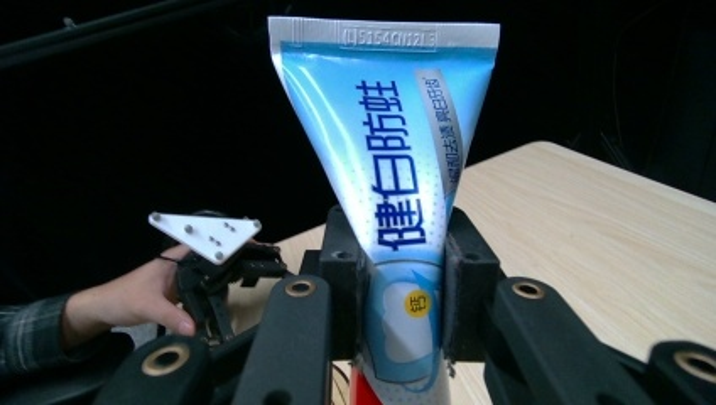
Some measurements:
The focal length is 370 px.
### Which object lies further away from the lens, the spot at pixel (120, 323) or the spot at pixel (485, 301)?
spot at pixel (120, 323)

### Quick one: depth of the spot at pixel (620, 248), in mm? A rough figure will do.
366

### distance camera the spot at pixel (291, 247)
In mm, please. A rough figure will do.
510

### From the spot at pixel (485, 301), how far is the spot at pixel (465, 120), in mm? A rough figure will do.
43

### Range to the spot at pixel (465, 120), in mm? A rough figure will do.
90

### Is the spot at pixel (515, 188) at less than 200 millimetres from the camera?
no

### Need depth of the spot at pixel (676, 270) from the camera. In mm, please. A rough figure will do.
329

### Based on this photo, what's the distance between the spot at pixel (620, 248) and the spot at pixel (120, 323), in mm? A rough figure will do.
498

